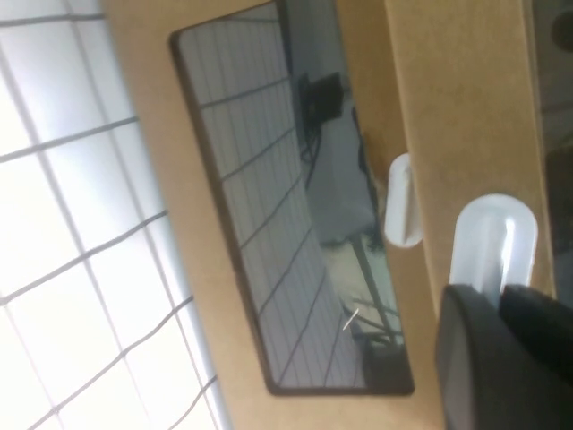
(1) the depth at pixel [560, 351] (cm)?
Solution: 9.2 cm
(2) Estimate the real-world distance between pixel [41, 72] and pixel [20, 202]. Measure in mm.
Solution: 58 mm
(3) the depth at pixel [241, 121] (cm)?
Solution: 24.4 cm
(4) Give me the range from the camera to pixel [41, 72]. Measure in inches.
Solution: 9.2 in
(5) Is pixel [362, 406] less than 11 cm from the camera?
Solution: no
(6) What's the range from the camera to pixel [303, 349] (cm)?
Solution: 27.0 cm
